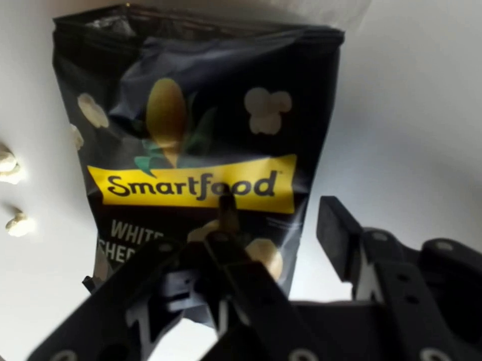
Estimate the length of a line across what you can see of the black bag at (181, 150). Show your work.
Actual size ≈ 10.5 cm
Opposite edges: (77, 139), (315, 166)
Apparent size = √((315 - 77)² + (166 - 139)²) = 240 px
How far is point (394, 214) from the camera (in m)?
0.164
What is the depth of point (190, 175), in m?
0.155
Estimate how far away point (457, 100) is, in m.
0.136
